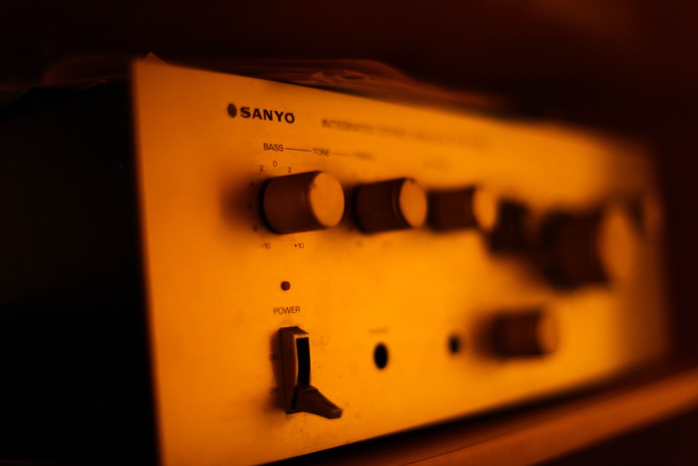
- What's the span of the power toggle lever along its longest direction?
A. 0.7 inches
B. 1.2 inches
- B
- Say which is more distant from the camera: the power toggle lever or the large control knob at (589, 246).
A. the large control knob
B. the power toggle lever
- A
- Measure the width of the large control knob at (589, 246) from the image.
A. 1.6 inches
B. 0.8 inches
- A
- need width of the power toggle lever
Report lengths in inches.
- 0.3 inches
